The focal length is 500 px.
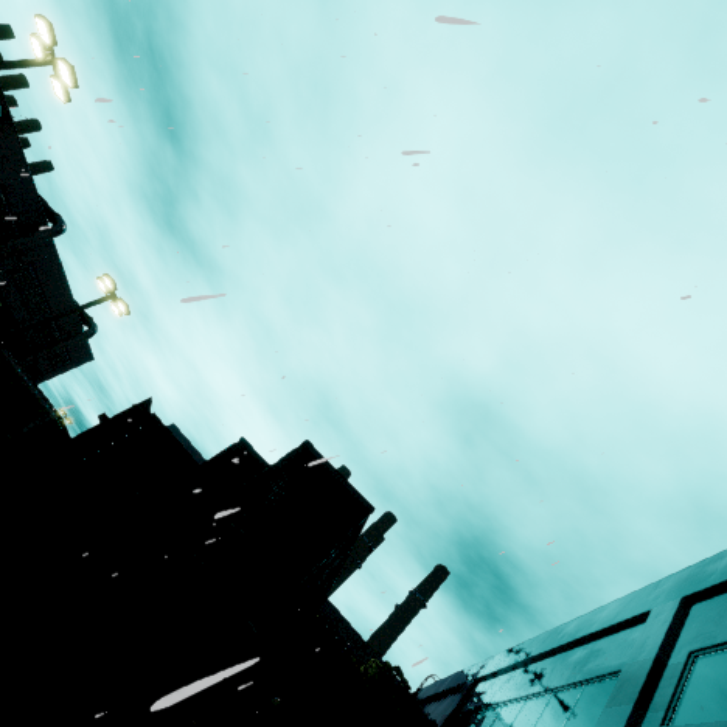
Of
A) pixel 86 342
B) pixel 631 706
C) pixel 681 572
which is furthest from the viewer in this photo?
pixel 86 342

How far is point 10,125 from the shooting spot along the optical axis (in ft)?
133

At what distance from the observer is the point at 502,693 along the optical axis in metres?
14.4

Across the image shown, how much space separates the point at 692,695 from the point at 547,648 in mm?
6678

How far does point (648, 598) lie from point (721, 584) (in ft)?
7.49

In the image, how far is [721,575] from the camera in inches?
337

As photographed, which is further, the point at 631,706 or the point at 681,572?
the point at 681,572

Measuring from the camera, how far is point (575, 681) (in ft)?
35.7

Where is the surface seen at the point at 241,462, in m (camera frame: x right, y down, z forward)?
(-4.13, 3.47, 17.25)

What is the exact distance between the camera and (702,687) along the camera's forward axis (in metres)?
7.26

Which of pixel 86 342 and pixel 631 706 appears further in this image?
pixel 86 342

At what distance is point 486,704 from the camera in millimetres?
14869

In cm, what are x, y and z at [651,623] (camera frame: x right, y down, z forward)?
(579, 524, 941)

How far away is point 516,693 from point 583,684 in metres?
3.60

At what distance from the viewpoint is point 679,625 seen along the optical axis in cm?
878

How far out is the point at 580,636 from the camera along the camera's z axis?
475 inches

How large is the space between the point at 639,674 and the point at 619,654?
6.33ft

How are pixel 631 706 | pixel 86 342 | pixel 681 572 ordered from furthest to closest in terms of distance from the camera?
pixel 86 342, pixel 681 572, pixel 631 706

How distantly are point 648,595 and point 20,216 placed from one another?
53091 millimetres

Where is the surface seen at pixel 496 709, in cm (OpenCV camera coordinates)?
(403, 1043, 1427)

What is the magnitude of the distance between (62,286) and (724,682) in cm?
5934

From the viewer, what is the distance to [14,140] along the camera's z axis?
136ft
